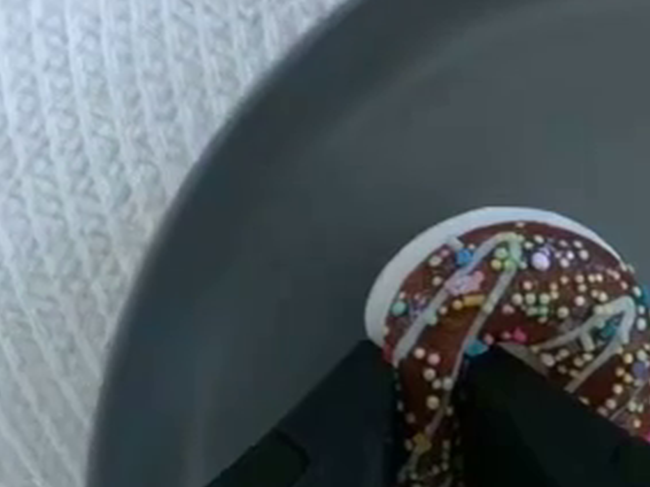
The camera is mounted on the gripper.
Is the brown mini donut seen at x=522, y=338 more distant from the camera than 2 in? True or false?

true

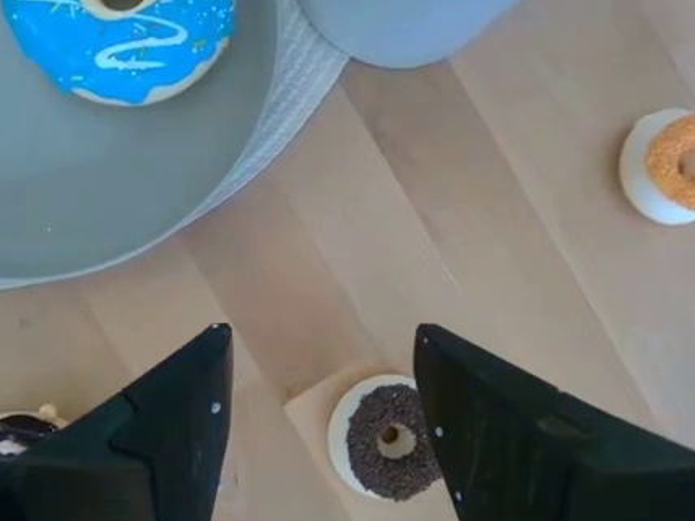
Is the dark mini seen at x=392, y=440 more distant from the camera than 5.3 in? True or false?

true

